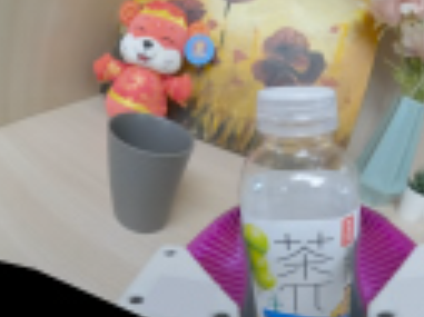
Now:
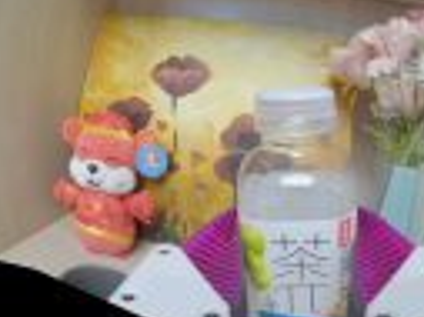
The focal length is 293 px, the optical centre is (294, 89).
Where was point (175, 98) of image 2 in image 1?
[229, 3]
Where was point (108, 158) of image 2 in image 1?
[163, 38]
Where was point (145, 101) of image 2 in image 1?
[200, 1]
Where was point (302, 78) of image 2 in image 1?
[341, 10]
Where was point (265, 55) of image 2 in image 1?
out of view
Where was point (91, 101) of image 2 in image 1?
out of view
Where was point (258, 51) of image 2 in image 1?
out of view
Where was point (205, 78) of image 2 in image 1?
out of view
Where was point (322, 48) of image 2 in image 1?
out of view
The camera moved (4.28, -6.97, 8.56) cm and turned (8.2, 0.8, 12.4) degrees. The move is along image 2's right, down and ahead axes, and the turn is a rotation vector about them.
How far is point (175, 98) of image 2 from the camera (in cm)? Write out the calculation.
Match in image 1: (229, 3)
Lens distortion: too large to triangulate
Depth ≈ 45.5 cm
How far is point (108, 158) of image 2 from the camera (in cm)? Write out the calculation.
Match in image 1: (163, 38)
Lens distortion: too large to triangulate
Depth ≈ 34.2 cm
